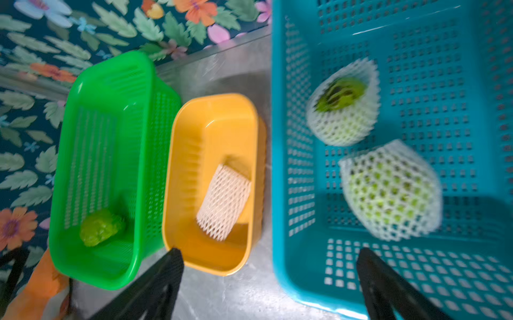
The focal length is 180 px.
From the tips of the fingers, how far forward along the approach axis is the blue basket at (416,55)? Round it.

The blue basket at (416,55): 21 centimetres.

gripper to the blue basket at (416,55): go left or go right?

The blue basket at (416,55)? right.

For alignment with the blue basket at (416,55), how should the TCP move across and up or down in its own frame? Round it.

Go 20 centimetres to the right and 9 centimetres up.

